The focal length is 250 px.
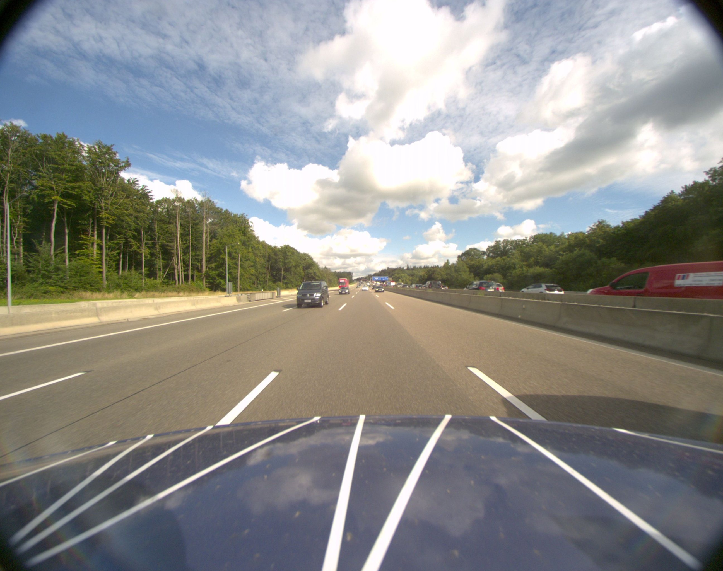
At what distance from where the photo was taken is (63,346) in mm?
8102

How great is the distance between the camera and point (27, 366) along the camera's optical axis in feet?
19.7

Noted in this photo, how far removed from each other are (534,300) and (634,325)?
9592 mm

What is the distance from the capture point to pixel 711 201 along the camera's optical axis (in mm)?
31726

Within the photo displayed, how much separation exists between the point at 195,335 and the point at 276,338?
3438 mm

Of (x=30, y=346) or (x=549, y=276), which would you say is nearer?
(x=30, y=346)

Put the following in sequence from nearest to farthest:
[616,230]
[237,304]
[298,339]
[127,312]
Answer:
1. [298,339]
2. [127,312]
3. [237,304]
4. [616,230]

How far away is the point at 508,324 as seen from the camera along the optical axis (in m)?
9.68

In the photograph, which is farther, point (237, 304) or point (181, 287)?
point (181, 287)

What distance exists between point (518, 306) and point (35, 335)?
18.9 meters

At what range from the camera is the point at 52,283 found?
29739 millimetres

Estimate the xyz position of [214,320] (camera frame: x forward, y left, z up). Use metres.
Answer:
(13.52, 7.87, -1.72)

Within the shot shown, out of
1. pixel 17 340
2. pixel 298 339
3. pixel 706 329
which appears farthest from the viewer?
pixel 17 340

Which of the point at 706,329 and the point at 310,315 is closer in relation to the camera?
the point at 706,329

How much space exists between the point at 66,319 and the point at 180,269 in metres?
80.2

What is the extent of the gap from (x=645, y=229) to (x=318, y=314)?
54788 millimetres

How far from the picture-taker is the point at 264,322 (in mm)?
12052

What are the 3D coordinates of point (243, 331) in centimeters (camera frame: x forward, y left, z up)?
(988, 464, -169)

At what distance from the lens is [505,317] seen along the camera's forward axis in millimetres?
10998

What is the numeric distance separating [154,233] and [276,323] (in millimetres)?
82177

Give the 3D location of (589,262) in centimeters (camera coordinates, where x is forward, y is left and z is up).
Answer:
(3993, -3563, 402)

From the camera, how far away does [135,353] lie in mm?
6867

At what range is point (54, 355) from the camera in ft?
22.6
